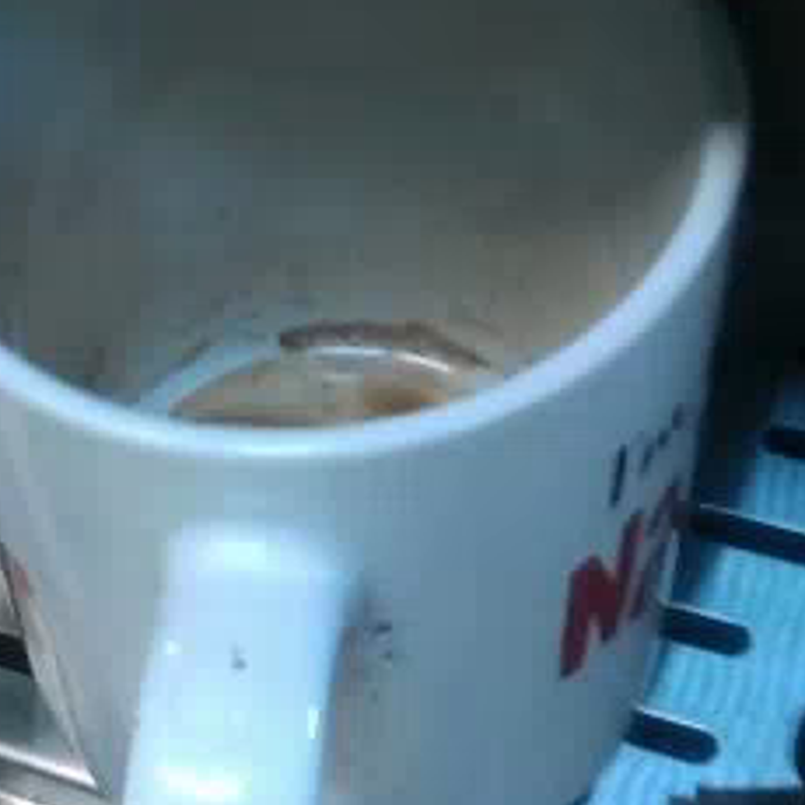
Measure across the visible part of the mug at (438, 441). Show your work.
True size ≈ 7.1 cm
Opposite edges: (5, 569), (704, 364)
Size in the image = sqrt((704 - 5)^2 + (569 - 364)^2) = 728 px
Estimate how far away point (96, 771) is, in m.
0.256
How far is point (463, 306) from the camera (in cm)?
25.5
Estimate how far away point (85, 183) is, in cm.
23.5
